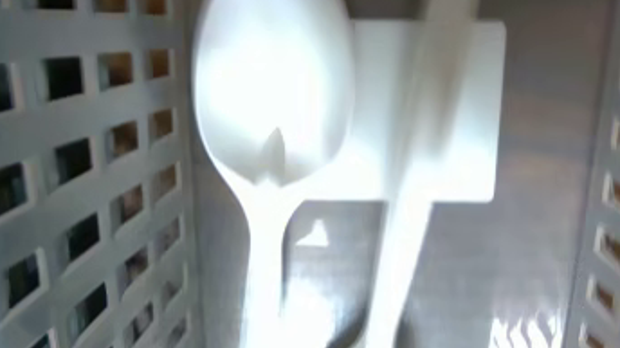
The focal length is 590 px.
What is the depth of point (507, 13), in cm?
14.3
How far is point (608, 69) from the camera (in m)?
0.146
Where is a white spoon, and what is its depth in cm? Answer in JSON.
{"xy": [273, 78], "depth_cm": 13.7}
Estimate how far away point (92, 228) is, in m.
0.105
